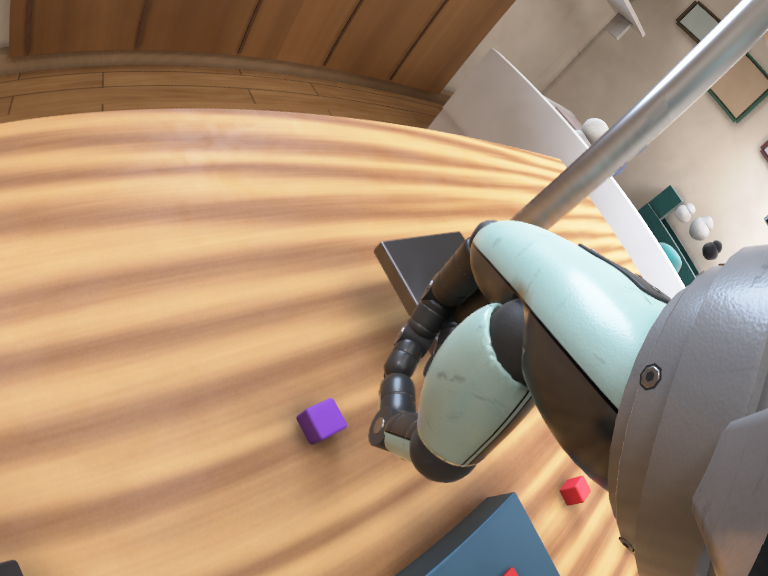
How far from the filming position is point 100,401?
0.161m

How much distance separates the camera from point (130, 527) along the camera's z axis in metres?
0.137

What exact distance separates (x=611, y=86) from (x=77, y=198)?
3.837 metres

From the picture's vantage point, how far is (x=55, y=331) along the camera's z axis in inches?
6.40

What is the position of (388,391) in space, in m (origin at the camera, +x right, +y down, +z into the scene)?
(0.002, 0.042, 0.154)

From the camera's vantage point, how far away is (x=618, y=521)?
0.150ft

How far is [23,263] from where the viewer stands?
0.541 ft

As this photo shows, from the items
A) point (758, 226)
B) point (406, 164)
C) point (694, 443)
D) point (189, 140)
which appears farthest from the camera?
point (758, 226)

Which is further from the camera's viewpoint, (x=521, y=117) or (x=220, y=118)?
(x=521, y=117)

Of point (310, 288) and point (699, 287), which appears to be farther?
point (310, 288)

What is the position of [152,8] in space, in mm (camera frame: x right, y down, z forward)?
(-941, -1136, 1083)

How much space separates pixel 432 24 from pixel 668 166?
2.299 metres

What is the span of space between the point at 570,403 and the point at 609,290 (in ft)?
0.079

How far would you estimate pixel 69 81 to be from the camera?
3.470ft

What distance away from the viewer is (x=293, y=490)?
194 mm

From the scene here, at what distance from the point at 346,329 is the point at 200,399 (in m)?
0.115

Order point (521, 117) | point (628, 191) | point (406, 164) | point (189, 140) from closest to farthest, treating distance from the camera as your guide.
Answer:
point (189, 140) → point (406, 164) → point (521, 117) → point (628, 191)

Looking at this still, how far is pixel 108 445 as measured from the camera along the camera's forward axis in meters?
0.153

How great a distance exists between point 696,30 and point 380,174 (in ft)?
12.124

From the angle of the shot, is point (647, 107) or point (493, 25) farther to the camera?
point (493, 25)

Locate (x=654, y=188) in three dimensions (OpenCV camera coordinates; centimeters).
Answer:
(233.9, -86.0, 270.4)

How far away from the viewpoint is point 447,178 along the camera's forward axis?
1.557ft

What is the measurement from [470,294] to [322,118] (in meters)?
0.327
